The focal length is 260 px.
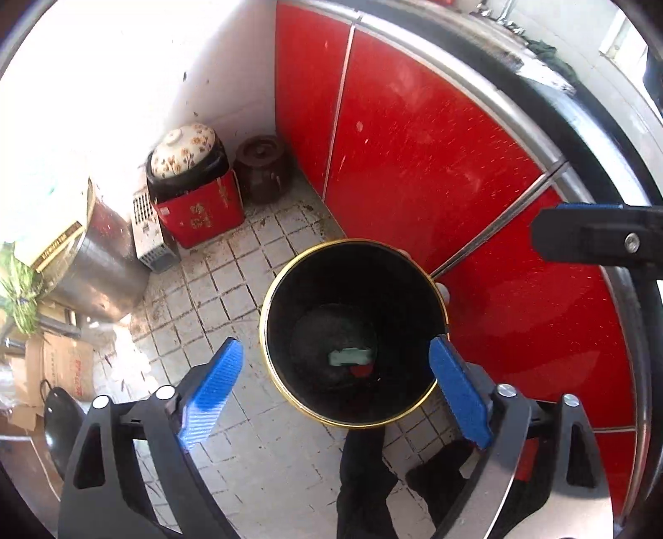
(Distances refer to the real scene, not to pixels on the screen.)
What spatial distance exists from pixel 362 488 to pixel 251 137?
1.177 metres

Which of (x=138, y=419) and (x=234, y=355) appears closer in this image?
(x=138, y=419)

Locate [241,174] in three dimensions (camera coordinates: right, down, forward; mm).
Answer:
(-310, -329, 806)

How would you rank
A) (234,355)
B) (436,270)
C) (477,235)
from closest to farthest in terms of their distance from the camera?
(234,355) → (477,235) → (436,270)

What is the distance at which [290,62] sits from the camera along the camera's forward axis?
53.8 cm

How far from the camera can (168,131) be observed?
645 mm

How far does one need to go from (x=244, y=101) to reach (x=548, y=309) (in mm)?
989

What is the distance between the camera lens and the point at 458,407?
3.01 inches

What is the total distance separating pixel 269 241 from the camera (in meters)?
0.903

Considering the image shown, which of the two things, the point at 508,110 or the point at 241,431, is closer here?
the point at 508,110

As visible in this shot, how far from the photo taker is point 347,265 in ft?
1.333

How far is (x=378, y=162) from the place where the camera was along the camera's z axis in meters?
0.469

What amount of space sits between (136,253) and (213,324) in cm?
37.0

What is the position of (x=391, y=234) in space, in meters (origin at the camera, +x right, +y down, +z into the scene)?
(0.133, -0.078, 0.555)

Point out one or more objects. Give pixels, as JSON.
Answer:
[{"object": "bin", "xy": [421, 265]}]

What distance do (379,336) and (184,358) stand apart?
63.7 centimetres

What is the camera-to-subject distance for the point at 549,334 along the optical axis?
260 millimetres

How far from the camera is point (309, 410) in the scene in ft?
0.845
